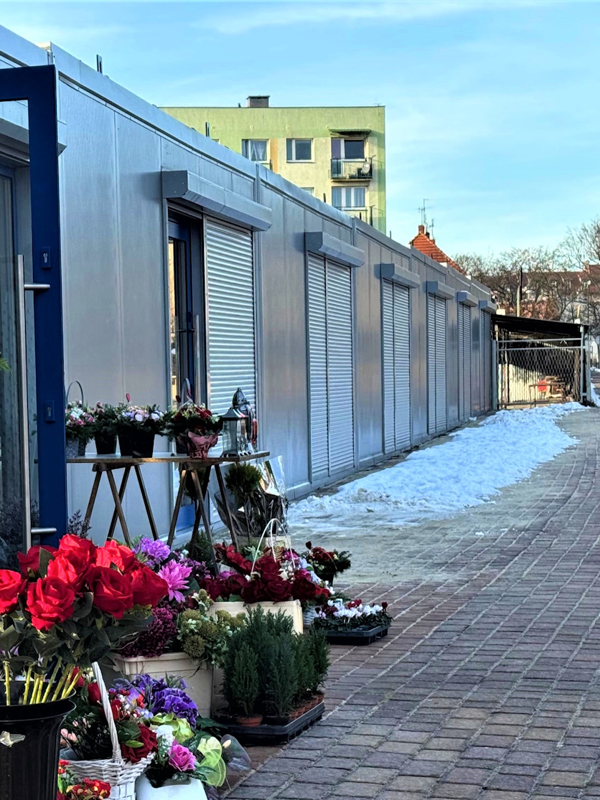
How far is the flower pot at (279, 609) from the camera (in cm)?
686.3
